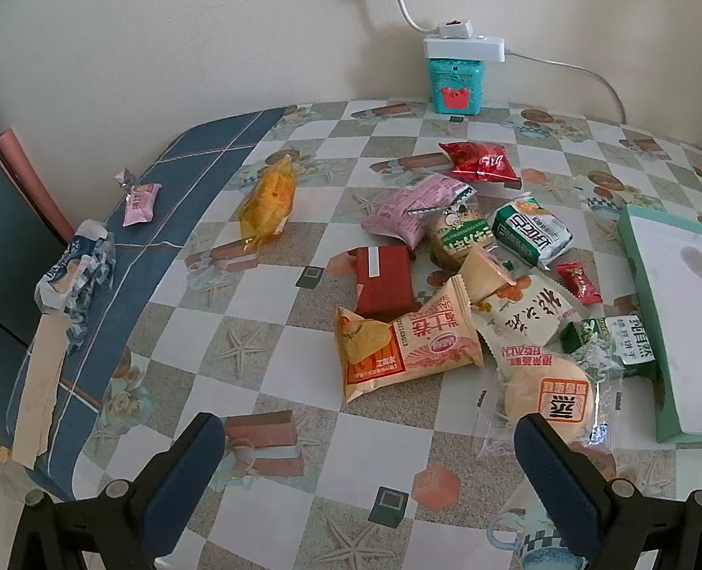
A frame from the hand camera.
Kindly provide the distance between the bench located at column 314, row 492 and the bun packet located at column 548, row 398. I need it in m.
0.156 m
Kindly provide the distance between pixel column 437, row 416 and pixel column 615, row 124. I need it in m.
0.553 m
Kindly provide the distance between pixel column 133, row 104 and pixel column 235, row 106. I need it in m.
0.307 m
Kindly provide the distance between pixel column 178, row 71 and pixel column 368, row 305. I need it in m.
0.679 m
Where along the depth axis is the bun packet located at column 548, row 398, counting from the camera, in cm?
16.0 cm
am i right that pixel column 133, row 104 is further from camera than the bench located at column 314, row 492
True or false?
true
